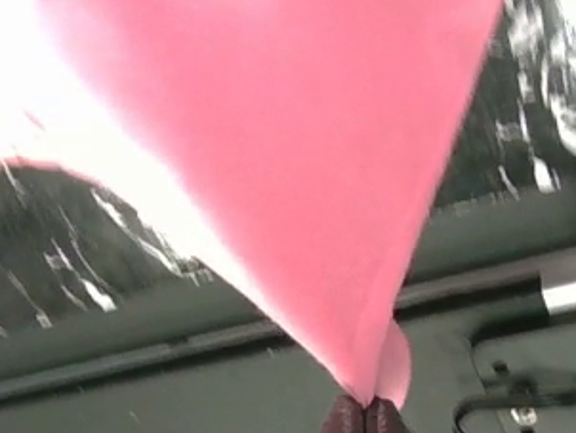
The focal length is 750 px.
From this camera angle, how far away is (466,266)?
0.924 ft

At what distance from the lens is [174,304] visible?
1.049ft

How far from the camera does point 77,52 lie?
236 millimetres

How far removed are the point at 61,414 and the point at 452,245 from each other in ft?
0.736

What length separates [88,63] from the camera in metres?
0.234

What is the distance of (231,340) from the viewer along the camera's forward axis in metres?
0.326

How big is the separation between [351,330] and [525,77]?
0.374 feet

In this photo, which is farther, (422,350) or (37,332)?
(37,332)

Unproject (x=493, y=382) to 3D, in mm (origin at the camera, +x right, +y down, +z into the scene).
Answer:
(82, 66, 289)

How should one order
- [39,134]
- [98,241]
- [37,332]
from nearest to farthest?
[39,134]
[98,241]
[37,332]

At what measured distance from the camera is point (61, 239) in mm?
313

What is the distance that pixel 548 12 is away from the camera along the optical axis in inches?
8.49

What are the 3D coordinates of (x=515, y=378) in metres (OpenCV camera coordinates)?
(0.091, 0.064, 0.285)

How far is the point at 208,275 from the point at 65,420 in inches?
5.42

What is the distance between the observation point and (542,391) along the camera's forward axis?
28.5cm

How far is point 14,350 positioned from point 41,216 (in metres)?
0.091

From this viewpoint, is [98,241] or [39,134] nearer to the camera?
[39,134]

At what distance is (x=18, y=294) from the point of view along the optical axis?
337 millimetres

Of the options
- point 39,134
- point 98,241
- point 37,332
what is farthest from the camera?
point 37,332

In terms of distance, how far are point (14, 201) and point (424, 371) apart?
0.176m

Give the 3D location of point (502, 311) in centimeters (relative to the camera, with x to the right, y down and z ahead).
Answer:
(8.2, 3.6, 27.8)

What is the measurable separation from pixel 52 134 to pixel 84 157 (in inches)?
0.51
